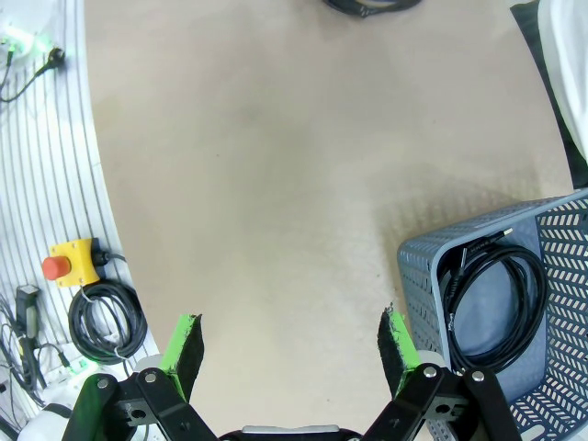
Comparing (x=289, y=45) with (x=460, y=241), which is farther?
(x=289, y=45)

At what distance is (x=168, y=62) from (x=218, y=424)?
18.12 inches

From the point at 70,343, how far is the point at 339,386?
508 millimetres

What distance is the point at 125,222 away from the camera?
14.16 inches

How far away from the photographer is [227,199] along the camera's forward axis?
35.6cm

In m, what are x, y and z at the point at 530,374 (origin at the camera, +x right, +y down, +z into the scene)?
(0.342, 0.213, 0.360)

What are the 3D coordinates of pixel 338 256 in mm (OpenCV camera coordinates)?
(48, 32, 359)

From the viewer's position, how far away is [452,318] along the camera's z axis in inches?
13.01

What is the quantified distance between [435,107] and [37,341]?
0.805m

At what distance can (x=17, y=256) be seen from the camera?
0.511 metres

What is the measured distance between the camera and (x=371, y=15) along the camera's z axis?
0.340 m

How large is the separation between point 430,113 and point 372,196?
0.122 metres

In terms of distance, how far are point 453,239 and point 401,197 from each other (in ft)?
0.381

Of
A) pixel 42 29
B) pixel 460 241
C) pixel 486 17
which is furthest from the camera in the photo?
pixel 42 29

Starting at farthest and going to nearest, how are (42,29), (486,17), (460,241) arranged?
(42,29) → (486,17) → (460,241)

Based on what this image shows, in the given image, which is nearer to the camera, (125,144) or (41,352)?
(125,144)

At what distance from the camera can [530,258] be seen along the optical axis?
328mm

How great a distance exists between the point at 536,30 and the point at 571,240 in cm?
31.2

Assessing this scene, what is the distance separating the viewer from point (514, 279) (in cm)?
34.5

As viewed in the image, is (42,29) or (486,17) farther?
(42,29)

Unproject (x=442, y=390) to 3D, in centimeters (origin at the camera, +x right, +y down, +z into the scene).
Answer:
(4.4, 4.8, 8.3)

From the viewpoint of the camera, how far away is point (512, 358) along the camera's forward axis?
34.0 cm

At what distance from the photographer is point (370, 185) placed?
354 millimetres
